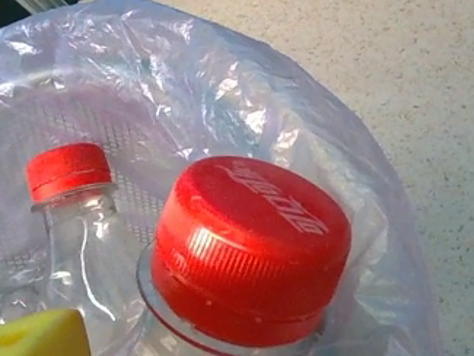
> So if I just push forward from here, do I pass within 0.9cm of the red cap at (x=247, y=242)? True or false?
False
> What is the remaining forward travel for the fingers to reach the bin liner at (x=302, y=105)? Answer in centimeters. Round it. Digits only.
4
